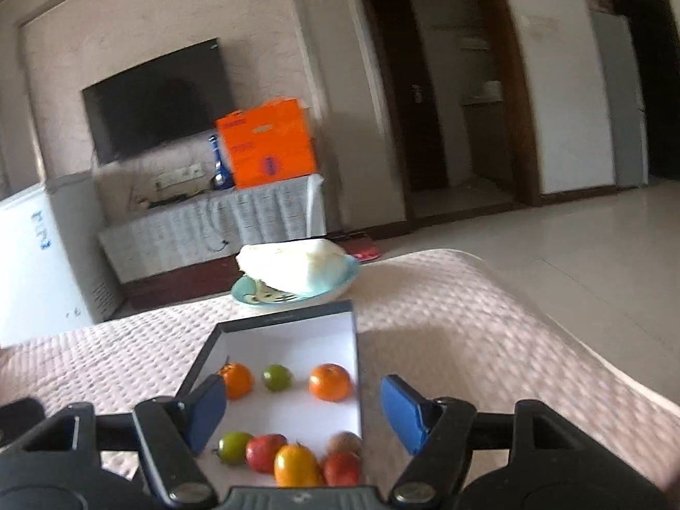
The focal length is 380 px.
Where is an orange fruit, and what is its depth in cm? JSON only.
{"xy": [330, 382], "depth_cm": 34.5}
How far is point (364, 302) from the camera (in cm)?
54.1
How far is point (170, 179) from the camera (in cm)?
220.6
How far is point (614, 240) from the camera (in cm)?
161.6
